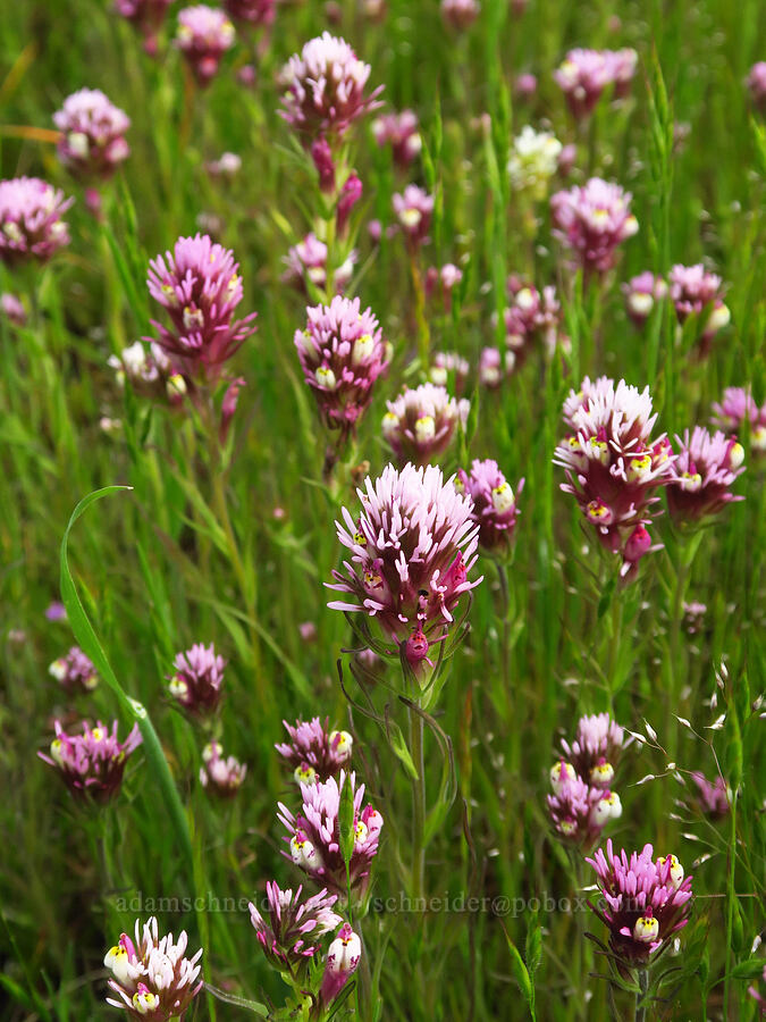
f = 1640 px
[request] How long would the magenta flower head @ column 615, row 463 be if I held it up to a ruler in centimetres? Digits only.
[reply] 4.2
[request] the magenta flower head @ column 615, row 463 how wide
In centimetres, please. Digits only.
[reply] 2.5
